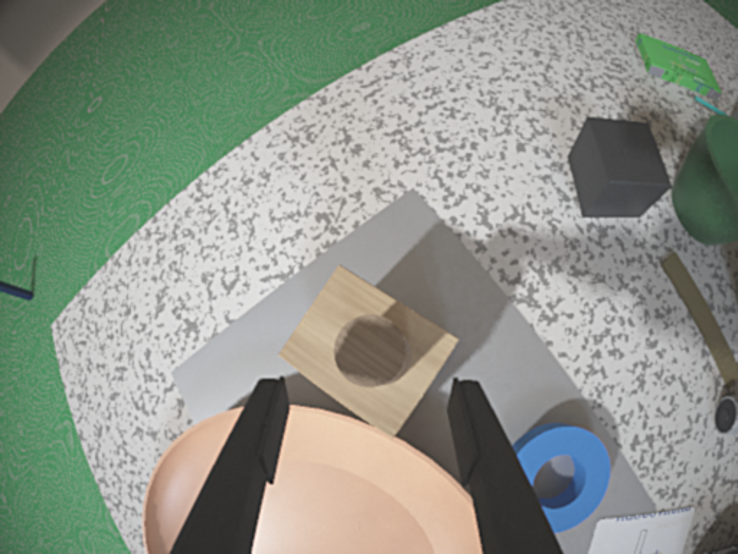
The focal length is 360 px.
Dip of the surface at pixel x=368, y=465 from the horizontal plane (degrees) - 27 degrees
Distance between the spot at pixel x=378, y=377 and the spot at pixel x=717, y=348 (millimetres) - 243 mm
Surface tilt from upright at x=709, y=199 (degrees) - 6 degrees
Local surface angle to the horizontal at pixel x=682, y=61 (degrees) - 0 degrees
